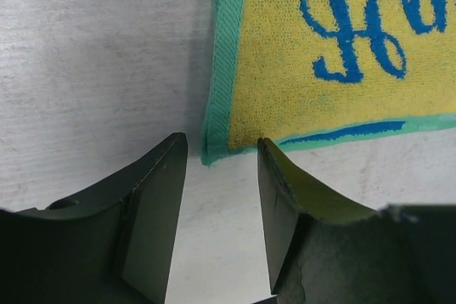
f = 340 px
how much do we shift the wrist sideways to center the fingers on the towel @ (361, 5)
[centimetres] That's 6.2 cm to the right.
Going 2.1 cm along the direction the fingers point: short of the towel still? yep
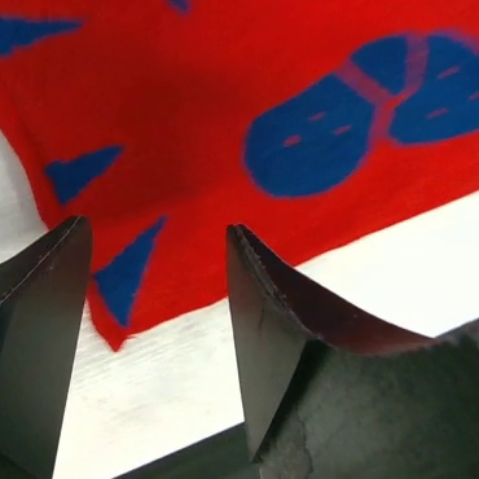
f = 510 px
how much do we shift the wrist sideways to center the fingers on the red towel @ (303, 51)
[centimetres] That's 4.7 cm to the right.
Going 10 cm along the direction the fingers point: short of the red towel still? nope
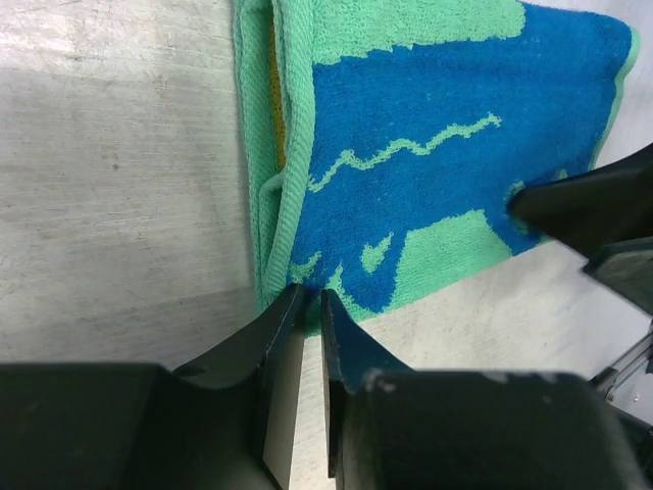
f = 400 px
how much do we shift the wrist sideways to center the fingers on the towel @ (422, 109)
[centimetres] That's 4.3 cm to the right.
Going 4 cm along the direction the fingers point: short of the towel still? yep
